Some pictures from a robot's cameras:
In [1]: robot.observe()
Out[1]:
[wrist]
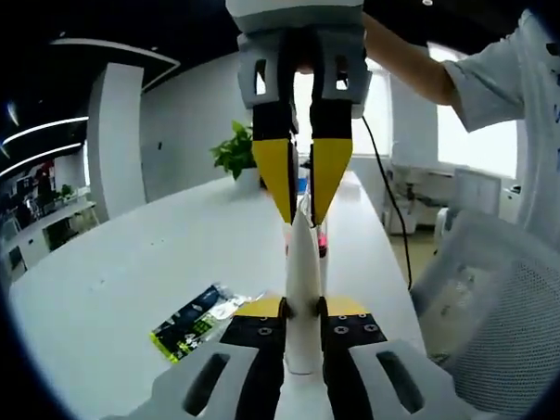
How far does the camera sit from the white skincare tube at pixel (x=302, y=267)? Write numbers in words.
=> ten centimetres
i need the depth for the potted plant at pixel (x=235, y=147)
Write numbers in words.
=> ninety-five centimetres
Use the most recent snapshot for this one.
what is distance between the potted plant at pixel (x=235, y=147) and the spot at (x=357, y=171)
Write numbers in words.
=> one hundred sixty-five centimetres
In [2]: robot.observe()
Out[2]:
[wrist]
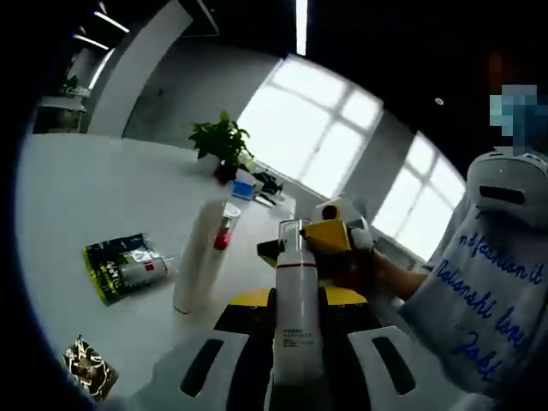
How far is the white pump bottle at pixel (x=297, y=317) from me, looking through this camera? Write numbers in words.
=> nine centimetres
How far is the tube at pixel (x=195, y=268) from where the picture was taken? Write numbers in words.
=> sixteen centimetres
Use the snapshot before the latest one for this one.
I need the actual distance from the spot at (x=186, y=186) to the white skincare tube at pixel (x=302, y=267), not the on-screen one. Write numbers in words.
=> two hundred ninety-three centimetres
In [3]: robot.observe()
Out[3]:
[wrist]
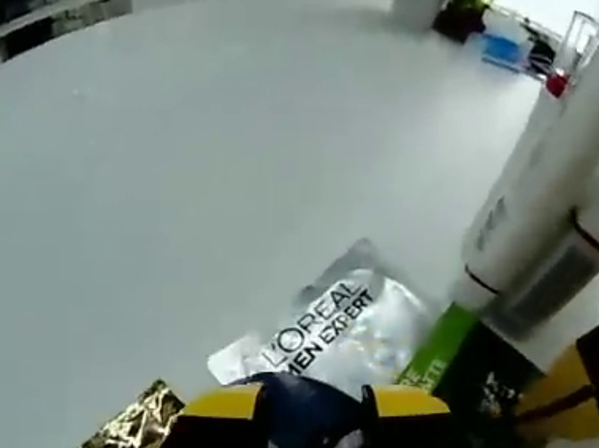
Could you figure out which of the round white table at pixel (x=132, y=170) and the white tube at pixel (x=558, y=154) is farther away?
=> the round white table
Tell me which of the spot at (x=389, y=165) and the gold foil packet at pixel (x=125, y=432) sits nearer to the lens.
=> the gold foil packet at pixel (x=125, y=432)
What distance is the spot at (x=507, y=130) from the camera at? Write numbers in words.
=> thirty-six centimetres
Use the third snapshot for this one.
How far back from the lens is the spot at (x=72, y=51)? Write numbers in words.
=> forty-nine centimetres
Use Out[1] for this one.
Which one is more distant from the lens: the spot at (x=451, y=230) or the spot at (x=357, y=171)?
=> the spot at (x=357, y=171)
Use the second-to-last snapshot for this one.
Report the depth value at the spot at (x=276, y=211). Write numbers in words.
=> one hundred two centimetres
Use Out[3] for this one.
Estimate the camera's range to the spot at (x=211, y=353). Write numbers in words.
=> fourteen centimetres
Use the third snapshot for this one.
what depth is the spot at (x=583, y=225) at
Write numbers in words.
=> ten centimetres
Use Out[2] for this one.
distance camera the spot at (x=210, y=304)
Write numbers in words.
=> twenty-four centimetres
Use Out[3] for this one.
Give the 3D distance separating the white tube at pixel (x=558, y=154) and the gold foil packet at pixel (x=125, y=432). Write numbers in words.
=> twenty centimetres
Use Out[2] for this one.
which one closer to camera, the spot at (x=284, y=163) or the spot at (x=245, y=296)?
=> the spot at (x=245, y=296)
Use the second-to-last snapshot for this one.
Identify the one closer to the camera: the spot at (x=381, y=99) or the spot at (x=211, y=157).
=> the spot at (x=211, y=157)
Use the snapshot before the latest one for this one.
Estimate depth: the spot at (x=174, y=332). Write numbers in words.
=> sixteen centimetres
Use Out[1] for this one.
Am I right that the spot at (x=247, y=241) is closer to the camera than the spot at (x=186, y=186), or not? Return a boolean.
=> true
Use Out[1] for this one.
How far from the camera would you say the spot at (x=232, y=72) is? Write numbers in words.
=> two hundred eleven centimetres
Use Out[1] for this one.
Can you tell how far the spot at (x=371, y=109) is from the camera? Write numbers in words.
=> one hundred ninety-three centimetres
